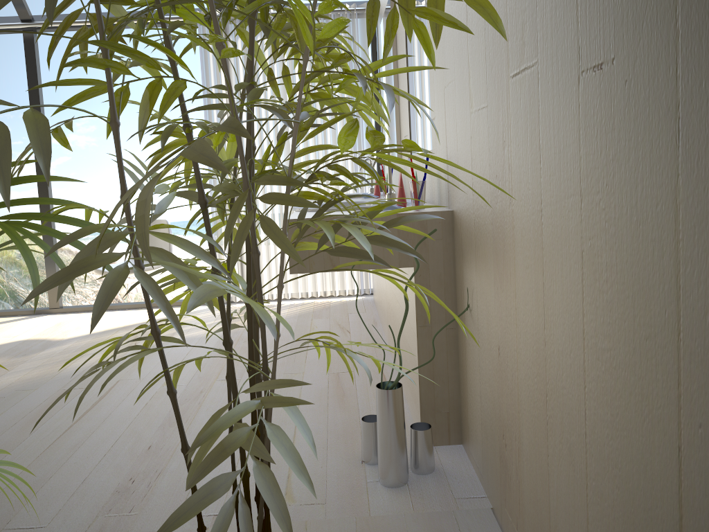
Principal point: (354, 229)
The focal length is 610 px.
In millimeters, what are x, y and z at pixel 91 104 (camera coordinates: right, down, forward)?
(-5904, -2791, 13772)

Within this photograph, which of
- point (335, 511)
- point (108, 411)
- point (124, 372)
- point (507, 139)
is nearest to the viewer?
point (507, 139)

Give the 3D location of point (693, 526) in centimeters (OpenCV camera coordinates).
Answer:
(38, 33, 68)

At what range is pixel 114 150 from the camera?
14.0 meters

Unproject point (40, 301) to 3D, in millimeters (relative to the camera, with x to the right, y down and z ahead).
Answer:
(-6897, 1591, 13464)

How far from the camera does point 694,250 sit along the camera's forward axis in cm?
65

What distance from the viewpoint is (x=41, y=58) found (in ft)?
43.5

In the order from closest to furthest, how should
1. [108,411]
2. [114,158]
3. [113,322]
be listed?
[108,411], [113,322], [114,158]

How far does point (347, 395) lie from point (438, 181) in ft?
3.21

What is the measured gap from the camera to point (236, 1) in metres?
0.81

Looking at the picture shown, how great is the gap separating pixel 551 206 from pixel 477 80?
0.59 m

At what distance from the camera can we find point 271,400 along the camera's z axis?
0.71 meters

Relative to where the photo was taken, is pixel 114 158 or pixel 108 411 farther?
pixel 114 158

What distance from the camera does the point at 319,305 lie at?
4326 mm

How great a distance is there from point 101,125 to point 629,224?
14.6 meters

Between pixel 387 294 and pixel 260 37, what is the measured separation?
2253 mm

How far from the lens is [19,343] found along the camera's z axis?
3.68 metres

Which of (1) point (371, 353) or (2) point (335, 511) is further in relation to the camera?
(1) point (371, 353)

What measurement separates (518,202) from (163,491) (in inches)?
53.1

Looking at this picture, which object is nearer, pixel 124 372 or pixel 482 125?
pixel 482 125

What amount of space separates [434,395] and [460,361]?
0.15 meters

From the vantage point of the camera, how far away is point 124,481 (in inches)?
74.5

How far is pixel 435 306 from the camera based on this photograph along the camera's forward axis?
1.98 m
